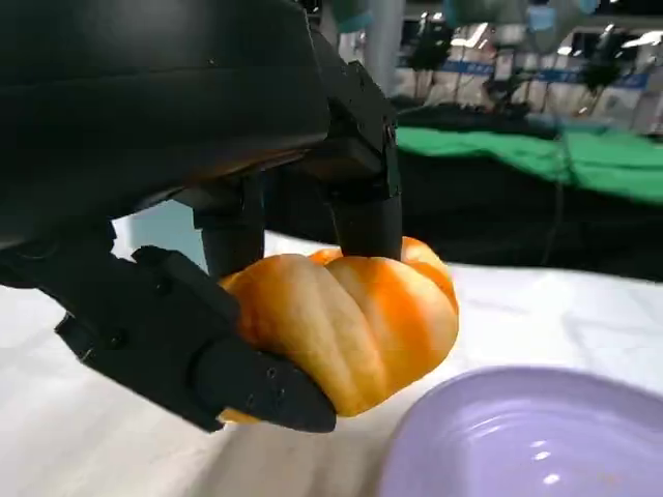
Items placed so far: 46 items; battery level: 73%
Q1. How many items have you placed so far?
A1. I have placed 46 items so far.

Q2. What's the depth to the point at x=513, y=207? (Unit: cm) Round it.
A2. 60

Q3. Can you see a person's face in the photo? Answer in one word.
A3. No

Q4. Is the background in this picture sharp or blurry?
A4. The background is blurry.

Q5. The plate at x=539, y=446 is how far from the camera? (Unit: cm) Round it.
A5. 20

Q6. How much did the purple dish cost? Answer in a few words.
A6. I can't tell from a photo.

